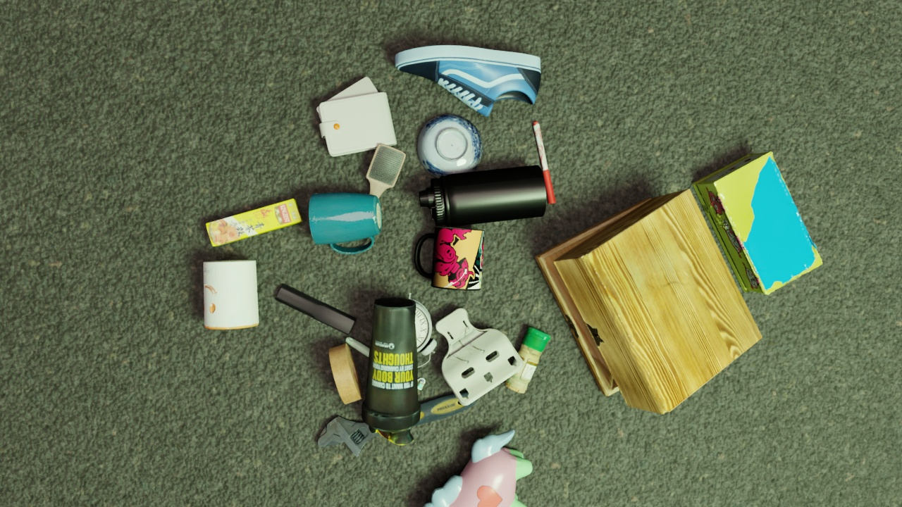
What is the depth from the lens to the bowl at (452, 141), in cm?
107.0
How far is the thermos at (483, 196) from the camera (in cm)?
105.8
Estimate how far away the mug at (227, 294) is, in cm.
103.0
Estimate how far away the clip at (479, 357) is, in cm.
109.2
